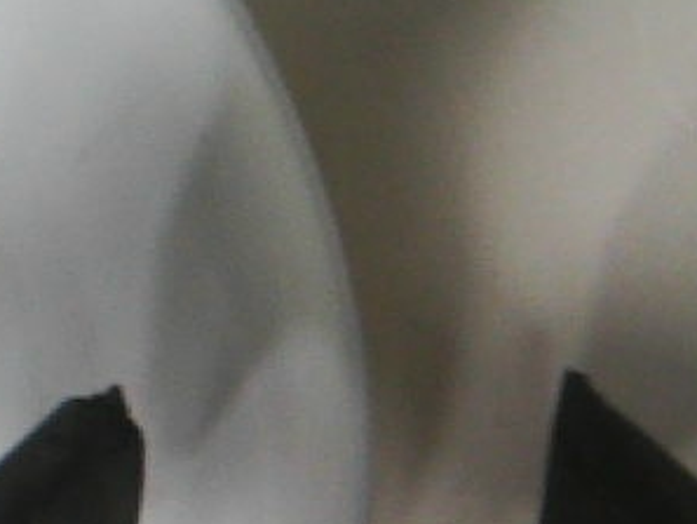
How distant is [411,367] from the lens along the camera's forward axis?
0.131 metres

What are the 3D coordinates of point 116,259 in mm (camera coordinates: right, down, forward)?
(-26, 0, 130)

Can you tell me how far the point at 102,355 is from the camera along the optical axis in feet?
0.433

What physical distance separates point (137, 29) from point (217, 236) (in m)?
0.024

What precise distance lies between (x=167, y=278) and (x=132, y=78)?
0.022 meters

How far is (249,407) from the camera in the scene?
0.426 ft

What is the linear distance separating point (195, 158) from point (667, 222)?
5.2cm

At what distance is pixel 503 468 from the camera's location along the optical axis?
132 mm

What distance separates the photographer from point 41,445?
0.356 ft

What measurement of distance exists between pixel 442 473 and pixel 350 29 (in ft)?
0.168

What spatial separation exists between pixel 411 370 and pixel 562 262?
0.068 feet

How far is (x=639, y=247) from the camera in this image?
126 mm

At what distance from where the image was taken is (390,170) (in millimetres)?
127

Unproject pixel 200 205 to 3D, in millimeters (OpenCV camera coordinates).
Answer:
(-16, -6, 127)

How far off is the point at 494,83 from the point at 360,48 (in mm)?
15

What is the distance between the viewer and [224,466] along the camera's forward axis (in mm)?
131

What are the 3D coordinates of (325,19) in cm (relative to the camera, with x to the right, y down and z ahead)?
(-0.3, -2.7, 12.5)

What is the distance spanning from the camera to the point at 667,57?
0.400 feet
